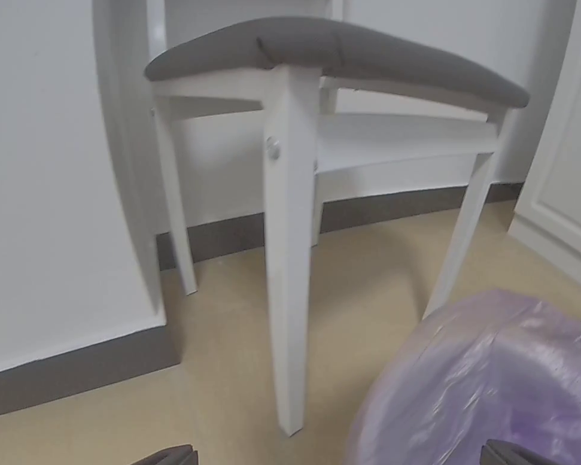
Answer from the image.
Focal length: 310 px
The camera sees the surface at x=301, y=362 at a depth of thirty centimetres.
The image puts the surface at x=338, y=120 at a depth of twenty-one centimetres.
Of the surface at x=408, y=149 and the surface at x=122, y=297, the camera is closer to the surface at x=408, y=149.
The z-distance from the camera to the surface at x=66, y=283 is thirty-five centimetres.
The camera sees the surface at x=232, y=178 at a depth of sixty-nine centimetres.
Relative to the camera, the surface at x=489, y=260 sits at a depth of seventy-eight centimetres.
